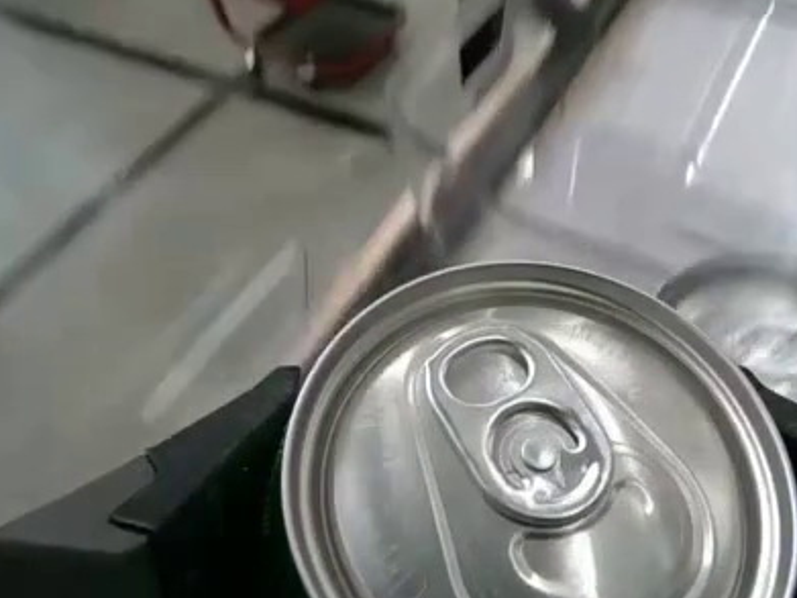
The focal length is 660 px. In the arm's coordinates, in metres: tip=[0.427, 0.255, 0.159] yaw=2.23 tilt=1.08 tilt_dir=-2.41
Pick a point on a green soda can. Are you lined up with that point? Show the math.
Green soda can: pixel (541, 456)
Going straight down, the gripper lands at: (513, 404)
Gap right in the image ≈ 0.003 m
Gap up in the image ≈ -0.021 m
Image right, in the arm's axes = (cos(yaw), sin(yaw)) = (cos(2.23), sin(2.23)) = (-0.612, 0.790)
Image up, in the arm's axes = (-sin(yaw), cos(yaw)) = (-0.790, -0.612)
Move = gap right × image right + gap up × image up = 0.003 × (-0.612, 0.790) + (-0.021) × (-0.790, -0.612) = (0.015, 0.015) m
Target = tip + move = (0.427, 0.255) + (0.015, 0.015) = (0.442, 0.270) m
Distance to move = √(0.015² + 0.015²) = 0.021 m
Lined up (within 0.02 m)? 0.021 ≥ 0.02, so no
